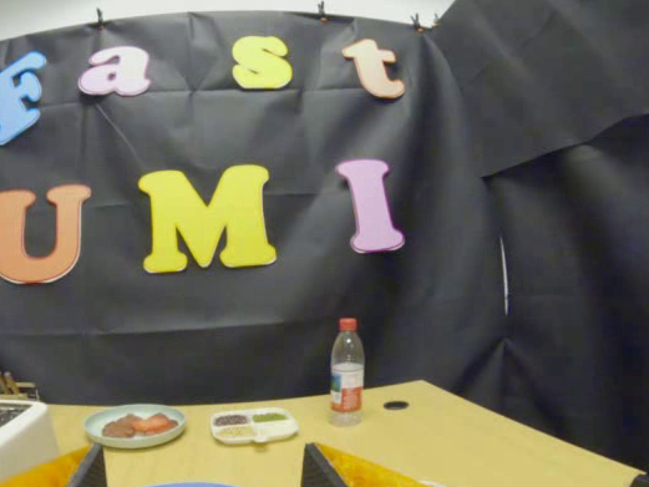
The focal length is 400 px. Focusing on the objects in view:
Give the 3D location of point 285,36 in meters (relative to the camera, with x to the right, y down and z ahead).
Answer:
(-0.077, -0.811, 1.198)

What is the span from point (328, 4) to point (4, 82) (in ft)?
3.910

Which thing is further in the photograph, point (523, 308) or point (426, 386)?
point (523, 308)

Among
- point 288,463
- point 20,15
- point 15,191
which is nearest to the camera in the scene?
point 288,463

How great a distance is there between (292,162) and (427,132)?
1.509 feet

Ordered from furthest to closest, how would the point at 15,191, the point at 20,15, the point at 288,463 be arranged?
1. the point at 20,15
2. the point at 15,191
3. the point at 288,463

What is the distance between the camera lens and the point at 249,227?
1.075m

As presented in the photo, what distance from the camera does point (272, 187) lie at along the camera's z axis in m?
1.114

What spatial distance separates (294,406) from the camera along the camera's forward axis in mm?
827

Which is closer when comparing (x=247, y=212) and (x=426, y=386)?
(x=426, y=386)

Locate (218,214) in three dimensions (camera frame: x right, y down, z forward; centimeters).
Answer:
(-28.3, -9.1, 105.9)

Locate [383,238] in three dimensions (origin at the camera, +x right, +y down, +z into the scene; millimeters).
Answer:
(170, -18, 1147)

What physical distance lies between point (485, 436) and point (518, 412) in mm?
574

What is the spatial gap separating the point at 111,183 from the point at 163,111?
29.6cm

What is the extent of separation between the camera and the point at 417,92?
1221 mm

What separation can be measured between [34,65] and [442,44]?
4.643ft

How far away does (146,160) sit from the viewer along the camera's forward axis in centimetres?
102.6

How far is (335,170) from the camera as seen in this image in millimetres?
1161

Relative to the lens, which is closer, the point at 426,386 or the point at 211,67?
the point at 426,386

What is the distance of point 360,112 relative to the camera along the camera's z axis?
1200 mm

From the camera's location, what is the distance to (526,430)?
583mm

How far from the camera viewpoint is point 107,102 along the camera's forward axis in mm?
1017

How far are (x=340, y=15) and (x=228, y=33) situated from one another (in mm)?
423
